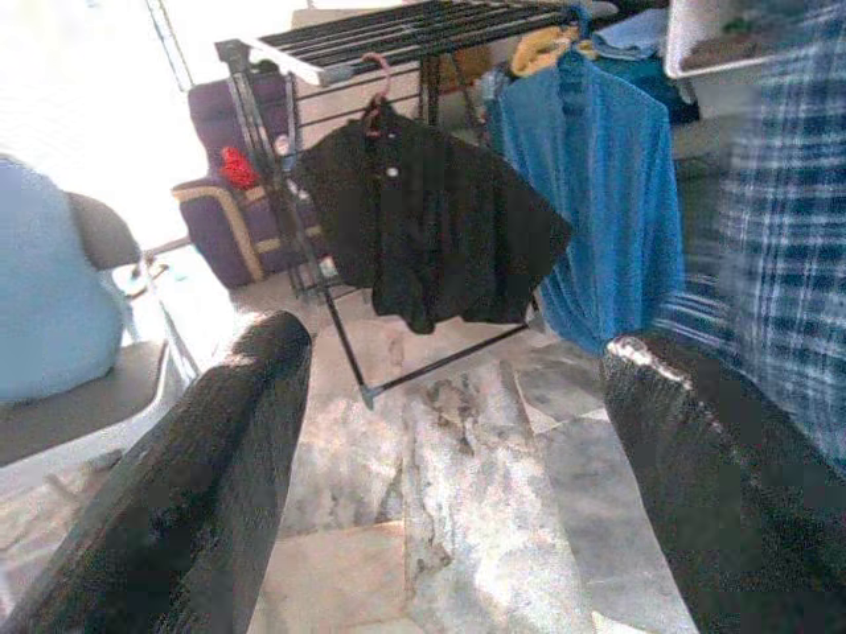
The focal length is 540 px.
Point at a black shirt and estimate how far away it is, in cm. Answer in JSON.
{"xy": [423, 231], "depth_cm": 86.6}
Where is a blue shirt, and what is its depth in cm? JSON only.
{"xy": [595, 198], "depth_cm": 95.1}
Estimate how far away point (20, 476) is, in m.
0.818
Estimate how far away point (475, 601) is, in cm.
89.2
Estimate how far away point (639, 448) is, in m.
0.090
